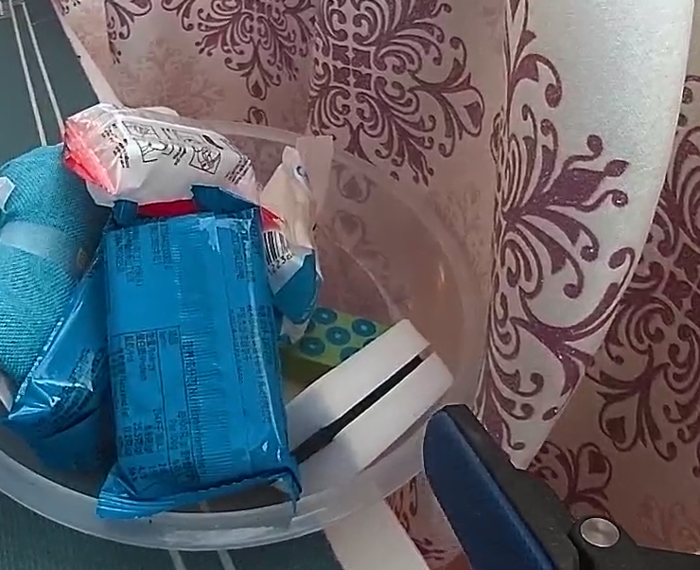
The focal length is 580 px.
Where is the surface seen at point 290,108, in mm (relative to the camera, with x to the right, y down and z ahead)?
(-37, -119, 381)

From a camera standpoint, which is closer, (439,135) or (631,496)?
(631,496)

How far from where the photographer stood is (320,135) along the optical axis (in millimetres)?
286

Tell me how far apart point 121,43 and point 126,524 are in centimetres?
32.3

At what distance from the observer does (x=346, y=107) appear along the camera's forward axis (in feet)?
0.913

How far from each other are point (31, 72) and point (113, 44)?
0.098m

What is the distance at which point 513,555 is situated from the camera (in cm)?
8.0

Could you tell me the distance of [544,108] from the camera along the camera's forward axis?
121 millimetres

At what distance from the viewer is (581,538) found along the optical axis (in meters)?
0.077

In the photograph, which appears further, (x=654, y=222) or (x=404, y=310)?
(x=404, y=310)

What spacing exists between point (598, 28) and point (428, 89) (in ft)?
0.510

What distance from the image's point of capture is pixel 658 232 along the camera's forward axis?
17.3 centimetres

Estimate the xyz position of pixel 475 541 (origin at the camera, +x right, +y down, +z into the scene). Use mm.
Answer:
(24, 44, 93)

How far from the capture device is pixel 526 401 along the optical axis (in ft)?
0.486

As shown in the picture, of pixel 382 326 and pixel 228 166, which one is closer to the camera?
pixel 228 166

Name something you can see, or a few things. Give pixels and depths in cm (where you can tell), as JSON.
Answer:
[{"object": "clear plastic bowl", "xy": [197, 524]}, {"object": "teal cloth pouch", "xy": [8, 282], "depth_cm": 15.4}, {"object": "white round case", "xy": [386, 386], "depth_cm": 16.9}]

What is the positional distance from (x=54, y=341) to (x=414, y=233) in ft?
0.547

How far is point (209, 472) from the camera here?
14.0cm
